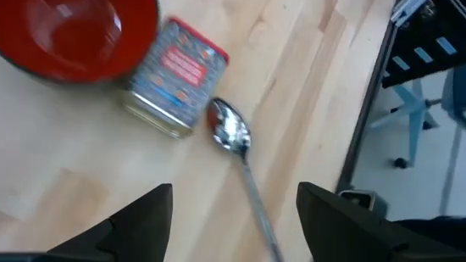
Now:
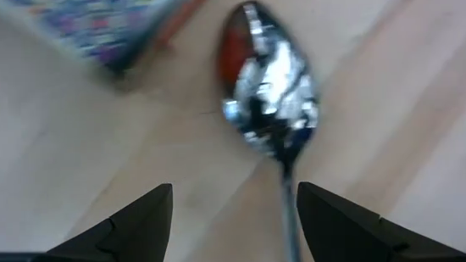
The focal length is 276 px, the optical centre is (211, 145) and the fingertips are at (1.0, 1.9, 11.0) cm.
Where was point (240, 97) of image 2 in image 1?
[218, 134]
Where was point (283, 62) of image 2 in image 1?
[231, 118]
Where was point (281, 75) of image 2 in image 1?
[232, 123]
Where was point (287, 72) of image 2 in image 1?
[234, 122]
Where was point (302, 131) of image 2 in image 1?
[246, 143]
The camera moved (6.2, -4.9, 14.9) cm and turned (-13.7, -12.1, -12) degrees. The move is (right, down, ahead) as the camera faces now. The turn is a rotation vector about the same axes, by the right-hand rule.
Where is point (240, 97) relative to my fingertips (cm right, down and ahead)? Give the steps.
In image 1: (218, 134)
Lens distortion: small
Without the rotation = (218, 134) rotated by (13.7, 12.1, 12) degrees = (288, 73)
Parallax in x = 288 − 240 = 48 px
Pixels from centre = 288 − 211 = 77 px
Depth = (focal length × move right − pixels from centre × move ahead) / parallax = (276 × 6.2 − 77 × 14.9) / 48 = (1711.2 − 1147.3) / 48 = 563.9 / 48 = 11.7 cm
Right of the camera = (x − centre x) × depth / focal length = (240 − 211) × 11.7 / 276 = 1.2 cm
Down from the camera = (y − centre y) × depth / focal length = (97 − 145) × 11.7 / 276 = -2.0 cm
Offset = (right, down, depth) − fingertips = (1.2, -2.0, 11.7) − (1.0, 1.9, 11.0) = (0.2, -3.9, 0.7) cm
Would the fingertips close on that exact spot? no
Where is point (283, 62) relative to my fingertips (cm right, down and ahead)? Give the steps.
In image 1: (231, 118)
Lens distortion: small
Without the rotation = (231, 118) rotated by (13.7, 12.1, 12) degrees = (307, 58)
Parallax in x = 307 − 283 = 24 px
Pixels from centre = 307 − 211 = 96 px
Depth = (focal length × move right − pixels from centre × move ahead) / parallax = (276 × 6.2 − 96 × 14.9) / 24 = (1711.2 − 1430.4) / 24 = 280.8 / 24 = 11.7 cm
Right of the camera = (x − centre x) × depth / focal length = (283 − 211) × 11.7 / 276 = 3.1 cm
Down from the camera = (y − centre y) × depth / focal length = (62 − 145) × 11.7 / 276 = -3.5 cm
Offset = (right, down, depth) − fingertips = (3.1, -3.5, 11.7) − (1.0, 1.9, 11.0) = (2.1, -5.4, 0.7) cm
Would the fingertips close on that exact spot? no
